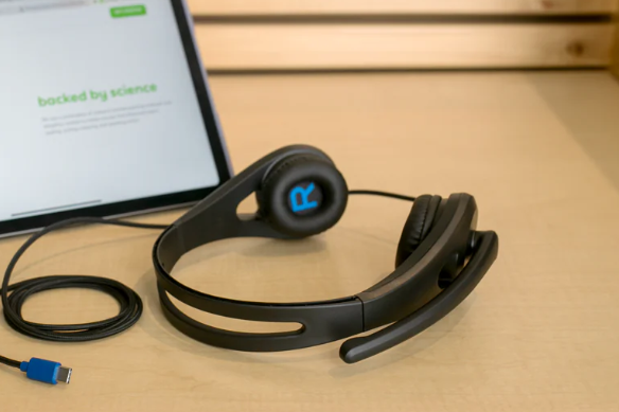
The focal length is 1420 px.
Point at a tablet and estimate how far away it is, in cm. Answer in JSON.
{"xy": [13, 96], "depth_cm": 92.8}
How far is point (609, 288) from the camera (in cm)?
83.7
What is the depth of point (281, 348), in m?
0.776
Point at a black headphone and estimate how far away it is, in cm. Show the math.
Location: (310, 212)
Edge pixels: (154, 250), (488, 266)
Apparent size = sqrt((488 - 154)^2 + (266 - 250)^2) = 334 px
True size ≈ 19.4 cm
Distance from the camera = focal length * true size / apparent size = 1420 * 19.4 / 334 = 82.5 cm
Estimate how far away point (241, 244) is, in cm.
89.7
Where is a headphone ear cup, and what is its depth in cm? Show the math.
Location: (302, 195)
Edge pixels: (260, 212), (343, 179)
Apparent size = sqrt((343 - 260)^2 + (212 - 179)^2) = 89 px
True size ≈ 5.5 cm
Distance from the camera = focal length * true size / apparent size = 1420 * 5.5 / 89 = 87.8 cm
